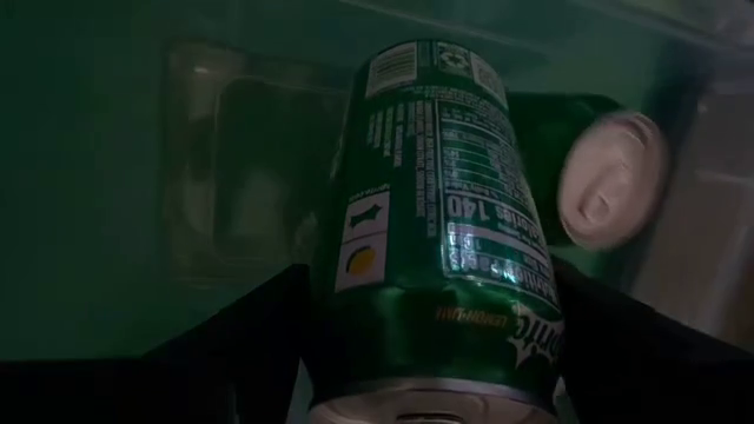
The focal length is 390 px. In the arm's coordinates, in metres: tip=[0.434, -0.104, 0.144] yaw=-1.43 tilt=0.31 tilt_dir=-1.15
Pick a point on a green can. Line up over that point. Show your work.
Green can: at (442, 236)
Where the gripper would land: (416, 279)
Offset right in the image ≈ -0.004 m
Offset up in the image ≈ 0.021 m
Image right, in the arm's axes = (cos(yaw), sin(yaw)) = (cos(-1.43), sin(-1.43)) = (0.140, -0.990)
Image up, in the arm's axes = (-sin(yaw), cos(yaw)) = (0.990, 0.140)
Move = offset right · image right + offset up · image up = -0.004 · (0.140, -0.990) + 0.021 · (0.990, 0.140) = (0.020, 0.007) m
New position = tip + move = (0.434, -0.104) + (0.020, 0.007) = (0.454, -0.097) m
Distance to move = √(0.020² + 0.007²) = 0.021 m
Lined up to begin with (within 0.02 m)? 0.021 ≥ 0.02, so no
